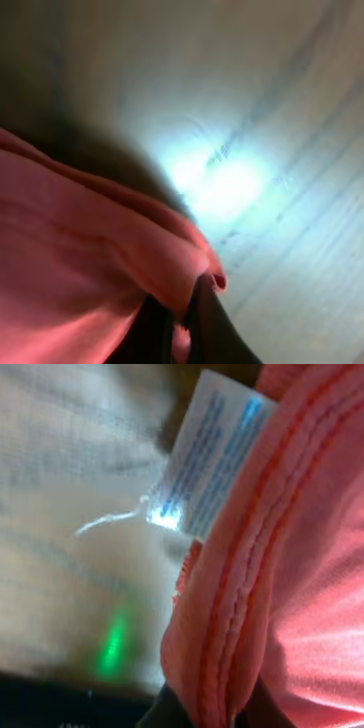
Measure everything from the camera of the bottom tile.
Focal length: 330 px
How far to the left or right of where the gripper is pointing is the hem at (232, 596)?
0.5 cm to the right

hand lined up w/ the white care label at (205, 455) to within 2 cm? Write 1 for yes and 0 for no.
0

